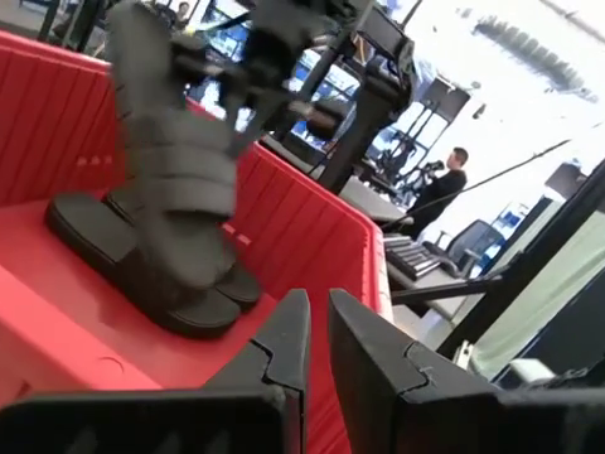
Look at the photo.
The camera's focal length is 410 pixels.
Input: If the photo were rotated 180 degrees, which side would the black slide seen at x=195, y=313 end up on, left or right? Return JSON.
Output: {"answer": "right"}
Input: Which way should the black slide be pushed to move it toward the middle of the photo, left or right? Return JSON.
Output: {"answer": "right"}
Input: Bucketing x into two bins where bin 0 is the right half, which does the part of the bin seen at x=3, y=323 fall in, column 0 or column 1? Return JSON.
Output: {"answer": "column 1"}
